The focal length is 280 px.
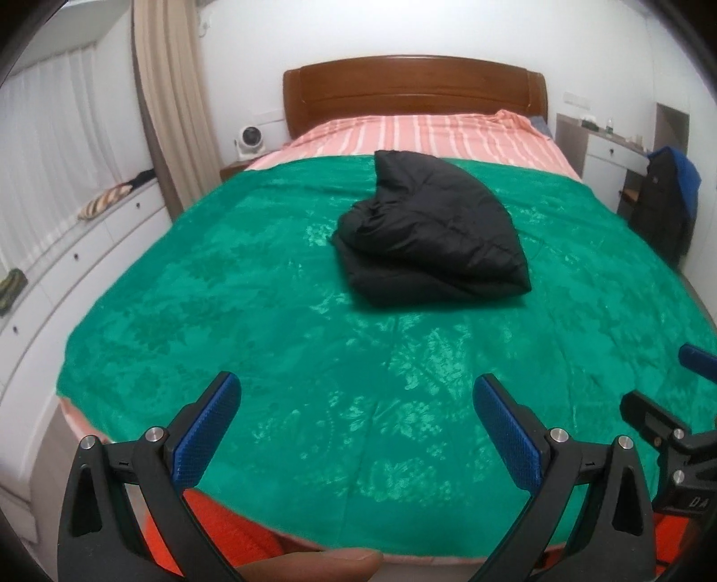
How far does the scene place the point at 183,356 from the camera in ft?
1.262

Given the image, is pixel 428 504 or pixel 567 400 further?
pixel 567 400

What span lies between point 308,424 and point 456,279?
0.289m

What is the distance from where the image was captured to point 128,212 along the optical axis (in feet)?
4.161

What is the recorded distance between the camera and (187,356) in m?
0.385

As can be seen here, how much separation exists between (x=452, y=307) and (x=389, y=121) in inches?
56.28

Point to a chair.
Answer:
[668, 202]

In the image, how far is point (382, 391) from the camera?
328 mm

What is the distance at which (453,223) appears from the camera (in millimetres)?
392

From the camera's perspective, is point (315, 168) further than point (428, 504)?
Yes

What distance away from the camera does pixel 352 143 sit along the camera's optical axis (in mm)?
1278

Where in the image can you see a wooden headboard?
[417, 90]

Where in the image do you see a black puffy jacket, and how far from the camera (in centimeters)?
[430, 233], 37.9 centimeters

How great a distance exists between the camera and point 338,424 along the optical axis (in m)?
0.301

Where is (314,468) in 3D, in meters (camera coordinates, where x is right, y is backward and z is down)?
(-0.046, -0.264, 0.188)

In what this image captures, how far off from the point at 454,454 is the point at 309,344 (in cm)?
24.4

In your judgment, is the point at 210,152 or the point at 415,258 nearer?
the point at 415,258

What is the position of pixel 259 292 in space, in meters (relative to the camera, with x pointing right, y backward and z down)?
(-0.174, -0.481, -0.010)

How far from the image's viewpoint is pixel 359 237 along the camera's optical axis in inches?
16.11

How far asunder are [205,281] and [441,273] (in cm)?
46.1

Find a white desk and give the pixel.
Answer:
(605,152)

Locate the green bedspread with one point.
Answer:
(269,314)
